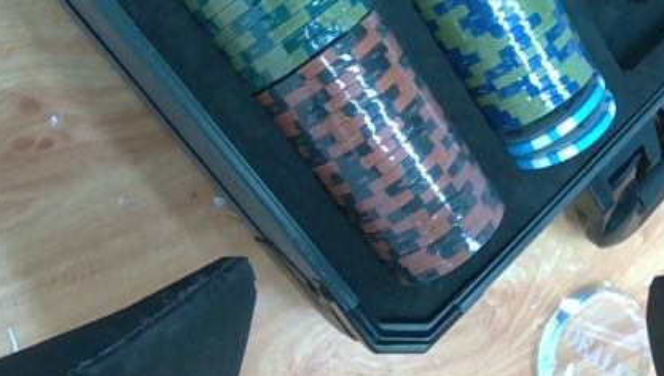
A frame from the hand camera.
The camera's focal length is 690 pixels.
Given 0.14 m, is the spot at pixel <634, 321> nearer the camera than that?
no

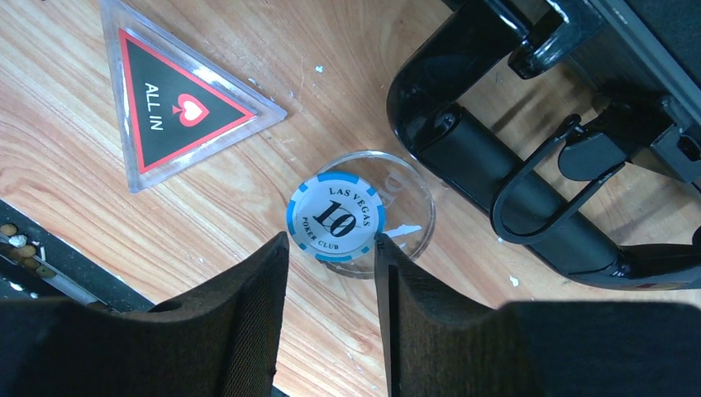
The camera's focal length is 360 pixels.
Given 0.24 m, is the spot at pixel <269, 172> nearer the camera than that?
yes

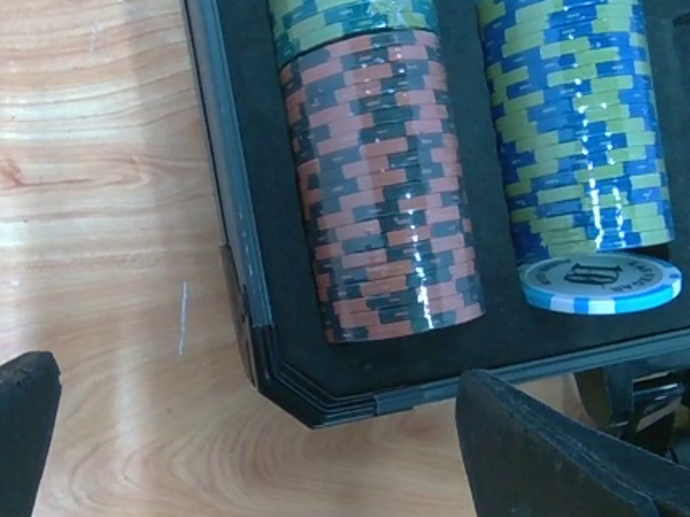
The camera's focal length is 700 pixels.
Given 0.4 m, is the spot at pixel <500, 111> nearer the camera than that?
yes

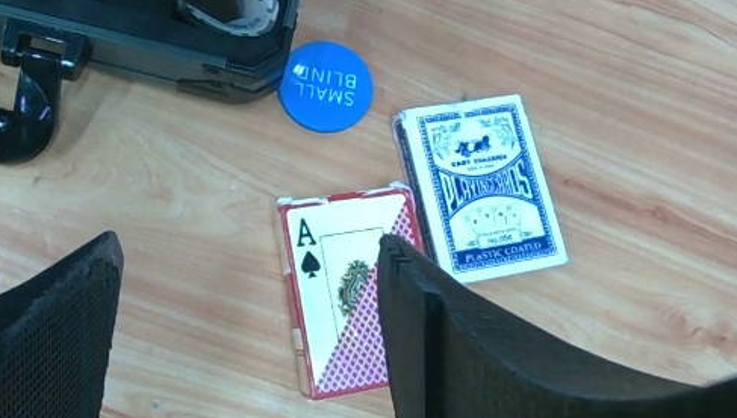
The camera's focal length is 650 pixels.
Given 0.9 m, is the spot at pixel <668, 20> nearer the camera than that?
yes

